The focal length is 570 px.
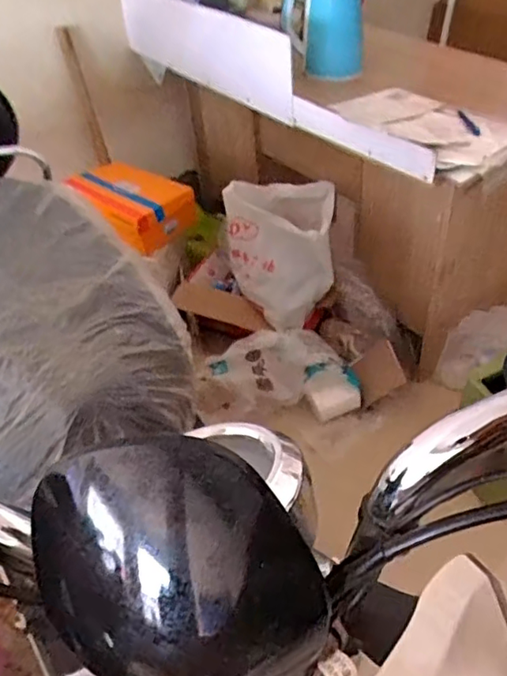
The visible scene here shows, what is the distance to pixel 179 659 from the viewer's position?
0.28 metres

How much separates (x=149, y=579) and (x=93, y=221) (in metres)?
0.78

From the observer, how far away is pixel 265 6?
5.959 ft

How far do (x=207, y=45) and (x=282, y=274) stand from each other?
2.052ft

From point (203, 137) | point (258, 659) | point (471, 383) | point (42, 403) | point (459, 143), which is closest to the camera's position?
point (258, 659)

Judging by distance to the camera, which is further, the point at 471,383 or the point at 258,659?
the point at 471,383

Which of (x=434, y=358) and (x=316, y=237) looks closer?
(x=316, y=237)

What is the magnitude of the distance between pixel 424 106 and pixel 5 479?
1.20 m

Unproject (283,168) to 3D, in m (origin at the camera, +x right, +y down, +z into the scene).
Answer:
(0.099, -0.568, 1.890)

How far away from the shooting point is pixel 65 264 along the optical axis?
0.86m

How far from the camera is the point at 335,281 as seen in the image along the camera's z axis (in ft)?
4.94

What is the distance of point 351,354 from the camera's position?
5.676 feet

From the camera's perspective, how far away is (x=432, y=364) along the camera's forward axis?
1.61 meters

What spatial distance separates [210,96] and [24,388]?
133.2 centimetres

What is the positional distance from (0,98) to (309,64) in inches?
33.85

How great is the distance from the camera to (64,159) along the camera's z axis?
1.75 metres

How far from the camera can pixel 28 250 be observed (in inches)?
34.37

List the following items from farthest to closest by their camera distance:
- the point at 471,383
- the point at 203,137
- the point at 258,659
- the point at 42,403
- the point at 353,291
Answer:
the point at 203,137 > the point at 353,291 > the point at 471,383 > the point at 42,403 > the point at 258,659

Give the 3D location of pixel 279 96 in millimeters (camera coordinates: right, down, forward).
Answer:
(62, -564, 1310)

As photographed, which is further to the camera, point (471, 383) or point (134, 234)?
point (134, 234)

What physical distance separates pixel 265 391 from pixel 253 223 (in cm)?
45.3

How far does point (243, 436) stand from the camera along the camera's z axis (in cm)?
35.5

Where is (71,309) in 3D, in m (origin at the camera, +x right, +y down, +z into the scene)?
(-0.251, -0.041, 0.805)
